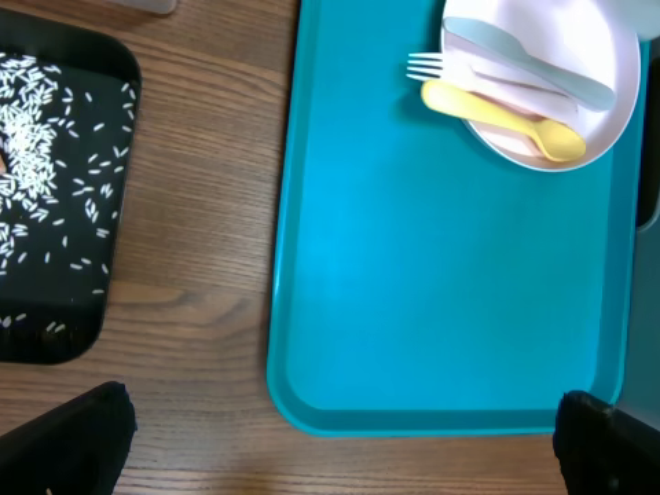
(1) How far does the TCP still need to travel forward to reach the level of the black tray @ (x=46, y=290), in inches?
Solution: 6.4
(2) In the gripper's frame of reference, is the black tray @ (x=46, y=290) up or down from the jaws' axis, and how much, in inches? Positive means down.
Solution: 2.8
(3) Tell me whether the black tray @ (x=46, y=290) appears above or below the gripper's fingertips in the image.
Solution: Above
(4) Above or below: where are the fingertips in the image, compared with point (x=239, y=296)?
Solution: Below
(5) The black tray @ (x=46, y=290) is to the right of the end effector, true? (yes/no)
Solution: No
